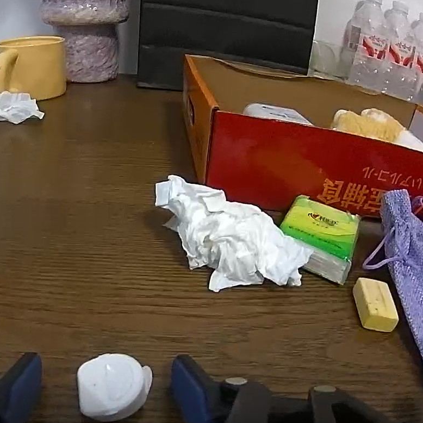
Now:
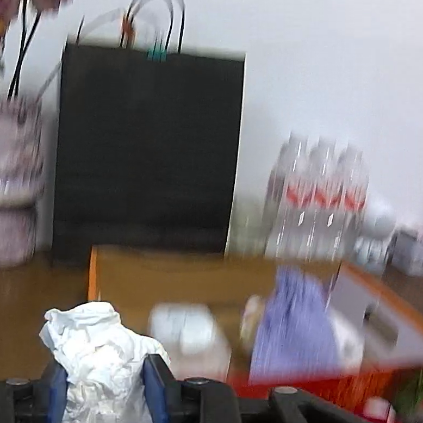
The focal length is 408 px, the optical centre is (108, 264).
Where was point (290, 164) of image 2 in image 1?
[365, 19]
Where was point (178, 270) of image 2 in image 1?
[267, 80]
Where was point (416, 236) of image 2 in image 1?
out of view
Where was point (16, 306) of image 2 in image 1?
[106, 108]
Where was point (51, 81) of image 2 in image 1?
out of view
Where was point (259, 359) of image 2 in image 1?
hidden
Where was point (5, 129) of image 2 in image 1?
out of view
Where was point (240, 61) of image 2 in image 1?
out of view
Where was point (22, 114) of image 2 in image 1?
out of view
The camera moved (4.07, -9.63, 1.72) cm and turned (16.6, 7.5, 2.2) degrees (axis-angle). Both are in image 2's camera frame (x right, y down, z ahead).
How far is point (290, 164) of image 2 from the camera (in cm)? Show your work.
Same point in image 1: (365, 19)
Lens distortion: too large to triangulate
Depth ≈ 63.2 cm
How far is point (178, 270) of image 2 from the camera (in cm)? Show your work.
Same point in image 1: (267, 80)
Lens distortion: too large to triangulate
Depth ≈ 46.3 cm
